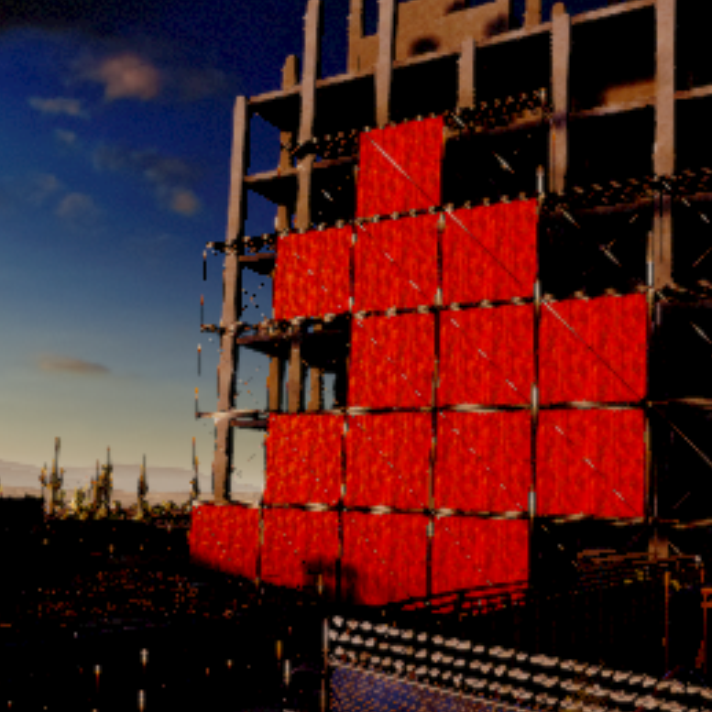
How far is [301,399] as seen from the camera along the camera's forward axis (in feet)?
132

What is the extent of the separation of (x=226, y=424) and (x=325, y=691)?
1356 inches

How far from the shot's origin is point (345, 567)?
35.0 metres

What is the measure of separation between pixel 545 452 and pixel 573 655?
16.7 m

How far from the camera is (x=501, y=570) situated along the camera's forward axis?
31.8 metres

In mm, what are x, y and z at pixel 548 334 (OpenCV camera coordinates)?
(7053, -717, 32603)

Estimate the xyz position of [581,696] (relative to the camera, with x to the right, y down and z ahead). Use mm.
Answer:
(4057, 6137, 15385)

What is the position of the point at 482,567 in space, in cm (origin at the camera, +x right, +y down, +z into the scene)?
(471, 791, 3220)

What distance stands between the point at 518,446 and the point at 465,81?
52.9 feet

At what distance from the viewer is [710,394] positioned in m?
42.7

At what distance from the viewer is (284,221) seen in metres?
47.1

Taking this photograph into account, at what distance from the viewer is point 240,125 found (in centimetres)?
4442

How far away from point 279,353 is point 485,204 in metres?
14.6

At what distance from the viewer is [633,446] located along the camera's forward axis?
99.6 ft

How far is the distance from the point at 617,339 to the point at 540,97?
10.3 metres

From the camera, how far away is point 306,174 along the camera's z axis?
41.9 m

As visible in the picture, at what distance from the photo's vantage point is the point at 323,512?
118ft
